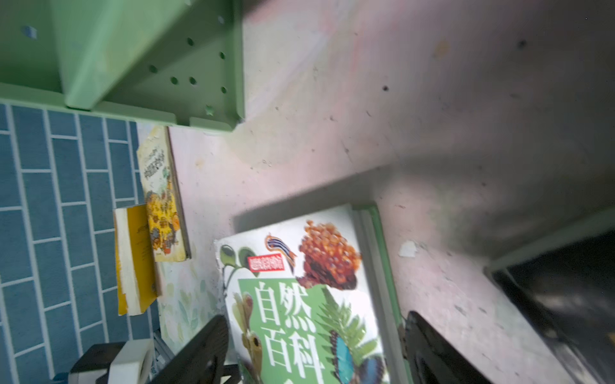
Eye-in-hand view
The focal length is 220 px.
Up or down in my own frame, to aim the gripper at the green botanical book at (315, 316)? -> down
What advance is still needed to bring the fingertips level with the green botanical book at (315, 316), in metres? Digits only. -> 0.042
